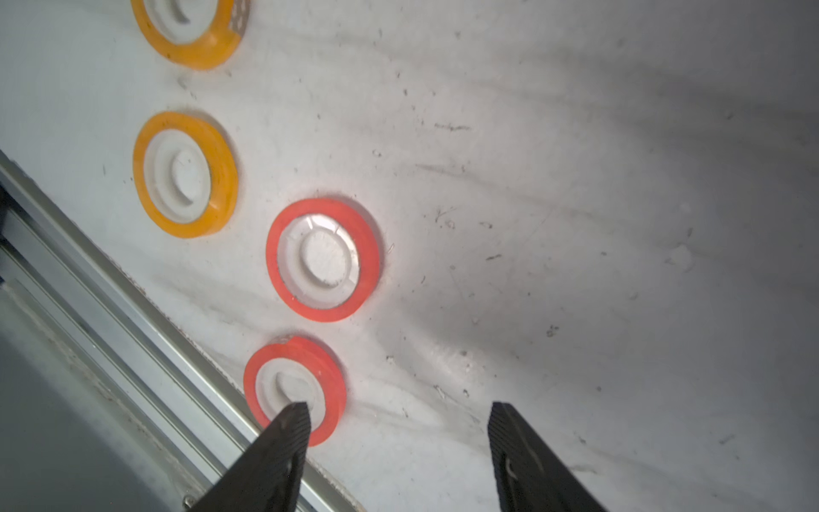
(1) Which side of the orange tape roll @ (186, 176), left or right from the camera's view, is farther from the red tape roll @ (334, 208) for a hand to reach in?
Solution: left
(2) If I want a cropped picture showing the orange tape roll @ (186, 176) without the red tape roll @ (334, 208), should I cut from the left or right side?
Solution: right
